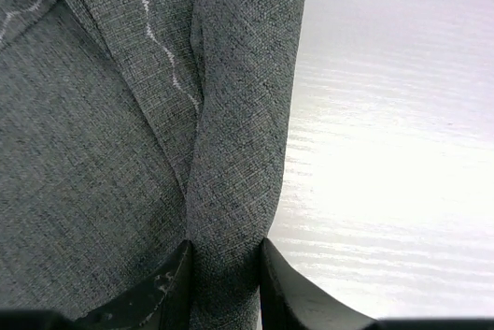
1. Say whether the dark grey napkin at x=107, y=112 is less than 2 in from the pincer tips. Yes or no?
no
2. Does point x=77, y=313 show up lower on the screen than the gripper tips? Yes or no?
yes
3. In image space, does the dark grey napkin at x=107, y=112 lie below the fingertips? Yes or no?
no
